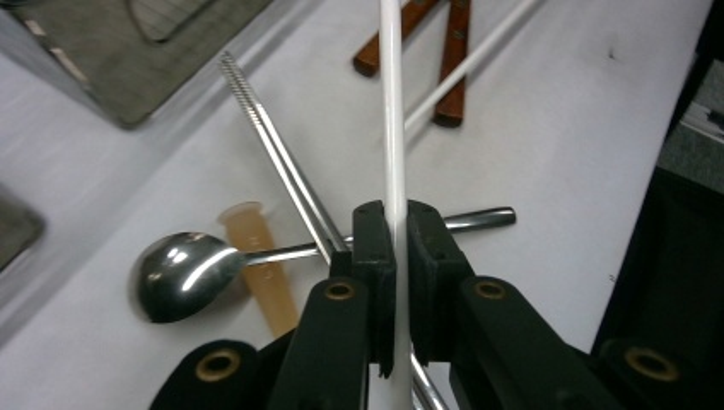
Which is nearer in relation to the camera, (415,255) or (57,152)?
(415,255)

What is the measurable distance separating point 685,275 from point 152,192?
32.6 cm

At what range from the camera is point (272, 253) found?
157 mm

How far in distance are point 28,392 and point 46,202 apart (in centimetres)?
8.4

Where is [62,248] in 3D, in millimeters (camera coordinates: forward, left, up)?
(169, 138, -20)

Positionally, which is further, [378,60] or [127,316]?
[378,60]

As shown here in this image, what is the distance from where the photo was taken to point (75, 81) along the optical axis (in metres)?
0.16

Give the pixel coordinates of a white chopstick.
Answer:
(391, 103)

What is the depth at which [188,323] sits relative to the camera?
0.526ft

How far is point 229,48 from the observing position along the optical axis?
8.62 inches

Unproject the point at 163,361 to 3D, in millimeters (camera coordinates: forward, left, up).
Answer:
(154, 83, -65)

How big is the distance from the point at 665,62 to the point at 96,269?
1.135 feet

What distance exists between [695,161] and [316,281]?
1.25 meters

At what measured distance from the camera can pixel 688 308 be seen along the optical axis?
229mm

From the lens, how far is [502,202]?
0.628 ft

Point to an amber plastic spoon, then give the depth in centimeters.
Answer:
(267,286), 15.6 centimeters

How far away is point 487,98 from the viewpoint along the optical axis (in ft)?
0.71

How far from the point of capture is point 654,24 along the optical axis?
0.25 m

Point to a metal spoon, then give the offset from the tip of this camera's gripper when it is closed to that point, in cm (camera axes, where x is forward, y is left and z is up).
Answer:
[178, 274], offset (3.9, 8.5, -2.1)

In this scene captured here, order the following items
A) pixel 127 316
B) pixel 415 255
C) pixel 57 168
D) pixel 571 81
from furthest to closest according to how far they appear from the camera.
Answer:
pixel 571 81 → pixel 57 168 → pixel 127 316 → pixel 415 255
